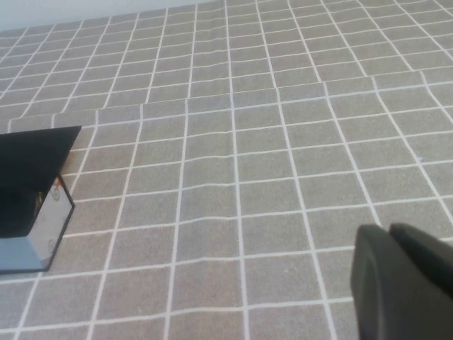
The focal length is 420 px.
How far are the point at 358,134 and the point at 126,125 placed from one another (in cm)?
23.2

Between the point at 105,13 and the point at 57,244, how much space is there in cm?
52.0

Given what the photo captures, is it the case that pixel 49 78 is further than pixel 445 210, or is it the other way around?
pixel 49 78

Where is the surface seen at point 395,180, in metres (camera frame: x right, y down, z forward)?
(0.138, 0.005, 0.337)

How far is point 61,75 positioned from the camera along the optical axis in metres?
0.564

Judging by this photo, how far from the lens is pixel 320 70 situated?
1.621 ft

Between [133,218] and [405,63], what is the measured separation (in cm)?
35.2

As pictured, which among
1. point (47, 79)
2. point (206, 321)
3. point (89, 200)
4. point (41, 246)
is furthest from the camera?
point (47, 79)

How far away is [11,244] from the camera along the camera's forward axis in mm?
298

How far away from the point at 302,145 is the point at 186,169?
4.22 inches

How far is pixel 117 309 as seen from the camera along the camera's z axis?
0.899 feet

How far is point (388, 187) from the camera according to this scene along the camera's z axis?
332 millimetres

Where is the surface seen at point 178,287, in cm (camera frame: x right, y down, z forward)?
(-2.8, 7.4, 28.2)

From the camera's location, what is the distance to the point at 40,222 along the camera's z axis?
30.6 cm

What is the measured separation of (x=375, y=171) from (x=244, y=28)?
0.355 meters

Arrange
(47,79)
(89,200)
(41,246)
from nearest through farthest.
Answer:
(41,246) → (89,200) → (47,79)

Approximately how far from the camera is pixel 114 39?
0.641 m

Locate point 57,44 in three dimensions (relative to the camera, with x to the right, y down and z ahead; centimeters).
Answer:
(-24.8, -19.8, 65.2)

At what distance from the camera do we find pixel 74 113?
0.480m

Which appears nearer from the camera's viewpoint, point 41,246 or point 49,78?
point 41,246

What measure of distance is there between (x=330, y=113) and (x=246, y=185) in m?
0.131

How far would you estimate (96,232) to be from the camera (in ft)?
1.085
